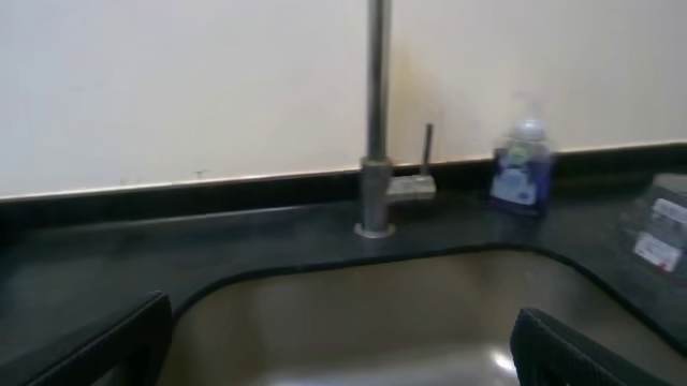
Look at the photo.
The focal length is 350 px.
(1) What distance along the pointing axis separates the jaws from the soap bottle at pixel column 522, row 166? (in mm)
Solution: 342 millimeters.
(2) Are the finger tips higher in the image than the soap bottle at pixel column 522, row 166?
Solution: No.
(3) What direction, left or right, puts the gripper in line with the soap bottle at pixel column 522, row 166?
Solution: The soap bottle at pixel column 522, row 166? right.
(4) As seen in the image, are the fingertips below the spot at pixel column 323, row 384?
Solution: No.
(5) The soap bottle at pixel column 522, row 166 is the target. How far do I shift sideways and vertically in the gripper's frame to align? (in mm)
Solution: Shift 221 millimeters to the right and 100 millimeters down.
